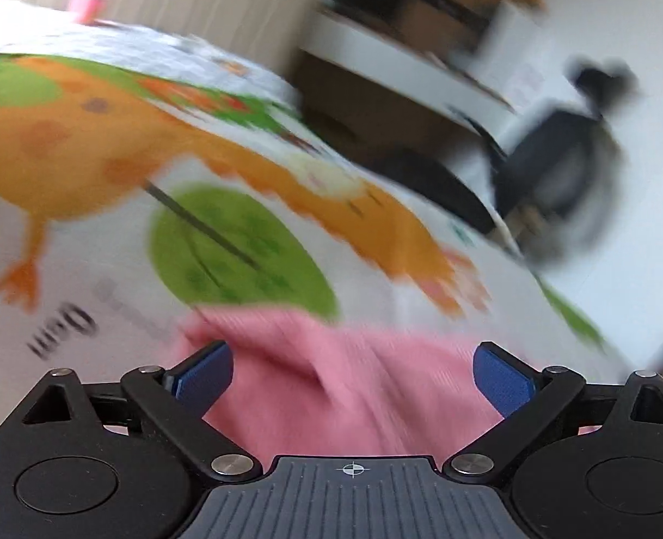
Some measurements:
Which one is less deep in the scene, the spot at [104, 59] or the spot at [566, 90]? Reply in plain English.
The spot at [104, 59], I think.

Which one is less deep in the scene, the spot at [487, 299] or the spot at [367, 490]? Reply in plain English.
The spot at [367, 490], I think.

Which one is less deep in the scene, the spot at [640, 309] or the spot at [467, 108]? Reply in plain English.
The spot at [640, 309], I think.

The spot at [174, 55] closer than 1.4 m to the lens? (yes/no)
Yes

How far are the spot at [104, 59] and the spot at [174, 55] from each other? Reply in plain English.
Approximately 0.261 m.

